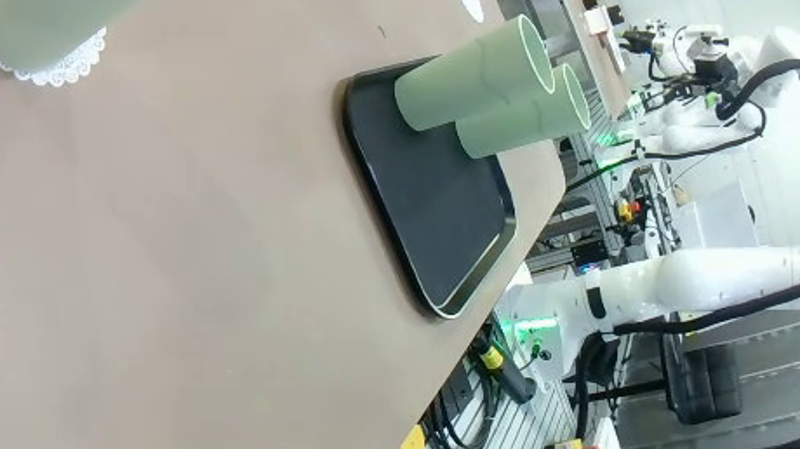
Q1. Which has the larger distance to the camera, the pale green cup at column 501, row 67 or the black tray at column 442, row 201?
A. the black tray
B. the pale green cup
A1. A

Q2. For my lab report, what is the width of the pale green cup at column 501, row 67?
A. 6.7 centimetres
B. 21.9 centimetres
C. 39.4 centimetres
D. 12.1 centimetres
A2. A

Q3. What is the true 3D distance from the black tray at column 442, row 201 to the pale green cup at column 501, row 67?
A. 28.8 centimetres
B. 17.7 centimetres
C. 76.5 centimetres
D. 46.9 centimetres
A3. B

